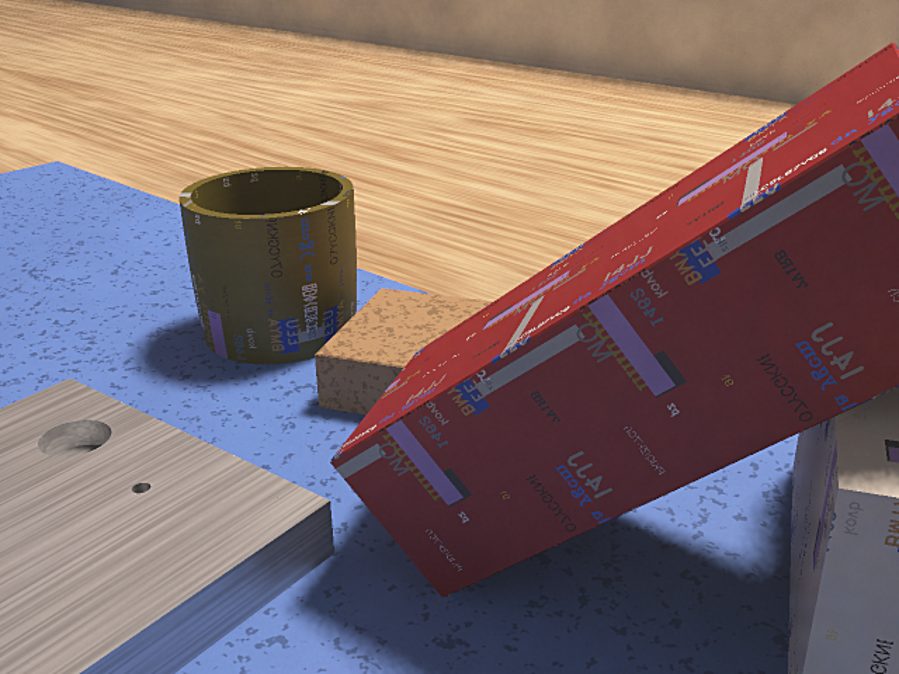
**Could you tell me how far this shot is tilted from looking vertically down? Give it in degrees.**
64

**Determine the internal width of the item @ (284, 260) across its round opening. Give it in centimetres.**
5.4

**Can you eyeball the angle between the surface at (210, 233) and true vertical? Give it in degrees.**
0

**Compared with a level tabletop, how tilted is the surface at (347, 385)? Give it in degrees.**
90

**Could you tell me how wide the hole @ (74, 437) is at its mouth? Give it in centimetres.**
2.0

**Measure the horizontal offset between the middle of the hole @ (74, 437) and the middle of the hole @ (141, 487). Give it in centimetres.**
3.6

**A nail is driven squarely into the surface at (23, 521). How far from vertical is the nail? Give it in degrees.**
0

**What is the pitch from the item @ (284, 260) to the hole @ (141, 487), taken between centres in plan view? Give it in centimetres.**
13.1

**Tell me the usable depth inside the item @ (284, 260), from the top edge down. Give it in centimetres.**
4.8

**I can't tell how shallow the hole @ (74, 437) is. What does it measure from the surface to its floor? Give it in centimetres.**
0.8

